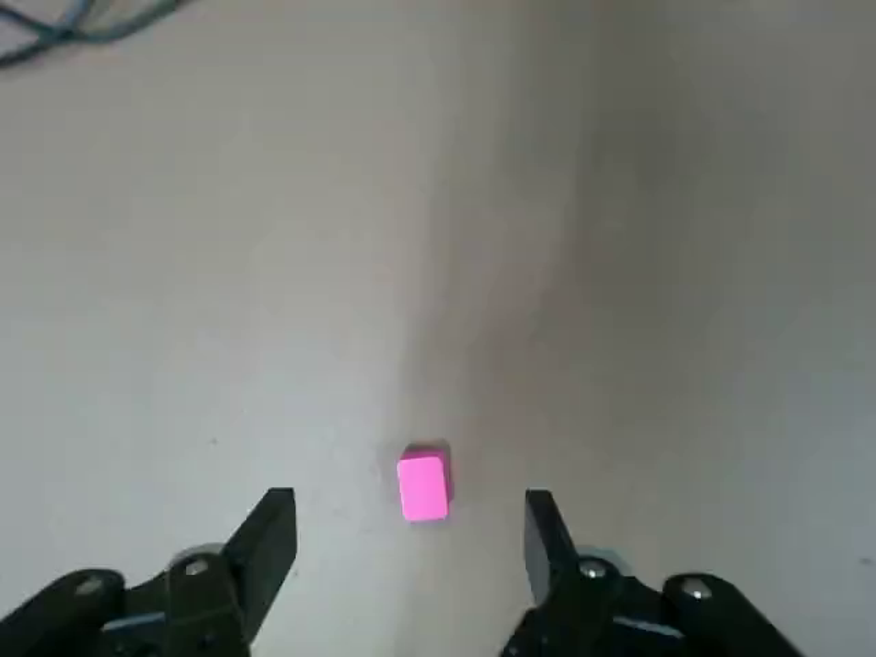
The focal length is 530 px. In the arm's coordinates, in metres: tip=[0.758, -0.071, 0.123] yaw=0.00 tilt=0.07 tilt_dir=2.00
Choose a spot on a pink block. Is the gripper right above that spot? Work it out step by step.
Pink block: pixel (424, 492)
Going straight down, the gripper lands at: (435, 418)
Offset right in the image ≈ -0.005 m
Offset up in the image ≈ -0.036 m
Image right, in the arm's axes = (cos(yaw), sin(yaw)) = (cos(0.00), sin(0.00)) = (1.000, 0.000)
Image up, in the arm's axes = (-sin(yaw), cos(yaw)) = (0.000, 1.000)
Move = offset right × image right + offset up × image up = -0.005 × (1.000, 0.000) + (-0.036) × (0.000, 1.000) = (-0.005, -0.036) m
New position = tip + move = (0.758, -0.071) + (-0.005, -0.036) = (0.753, -0.107) m
Length of the move = √((-0.005)² + (-0.036)²) = 0.036 m
Lined up (within 0.02 m)? 0.036 ≥ 0.02, so no
